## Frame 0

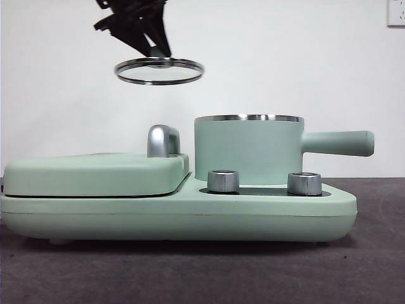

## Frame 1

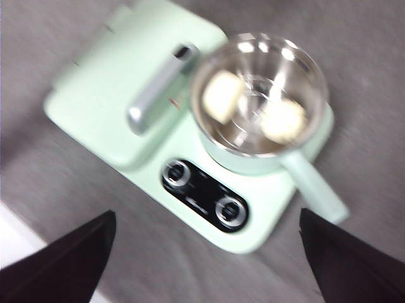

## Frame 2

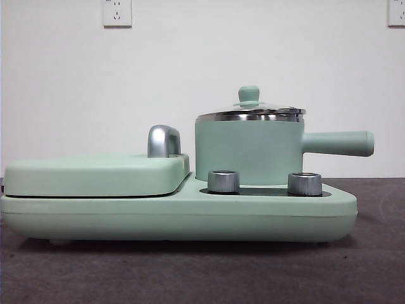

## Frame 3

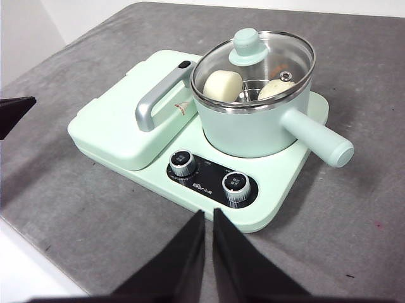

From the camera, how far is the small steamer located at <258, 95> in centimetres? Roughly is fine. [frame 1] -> 37
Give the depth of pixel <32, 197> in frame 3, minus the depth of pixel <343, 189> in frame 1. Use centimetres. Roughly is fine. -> 7
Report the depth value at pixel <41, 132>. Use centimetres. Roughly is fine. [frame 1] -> 49
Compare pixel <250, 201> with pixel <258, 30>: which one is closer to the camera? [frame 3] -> pixel <250, 201>
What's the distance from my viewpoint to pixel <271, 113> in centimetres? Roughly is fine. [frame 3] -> 32
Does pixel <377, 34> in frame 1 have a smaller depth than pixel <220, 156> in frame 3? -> no
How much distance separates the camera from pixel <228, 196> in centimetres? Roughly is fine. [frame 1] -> 37
